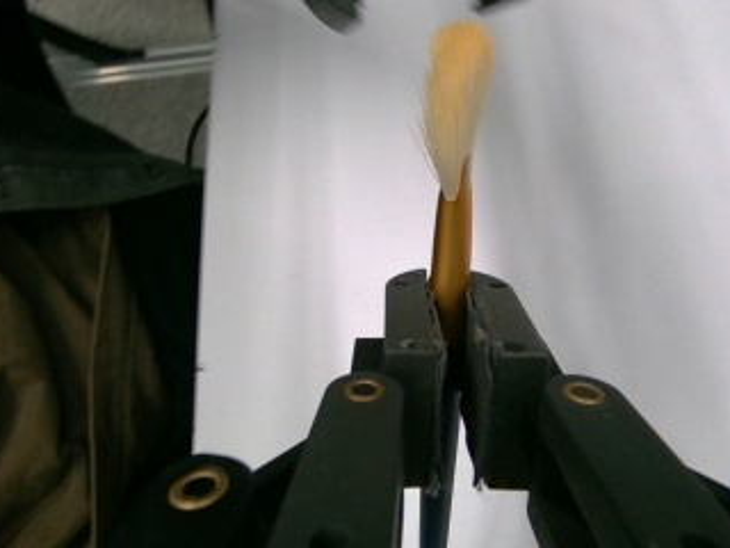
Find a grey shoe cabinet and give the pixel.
Grey shoe cabinet not visible.
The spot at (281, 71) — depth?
Approx. 29.0 cm.
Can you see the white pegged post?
No.
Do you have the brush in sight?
Yes.
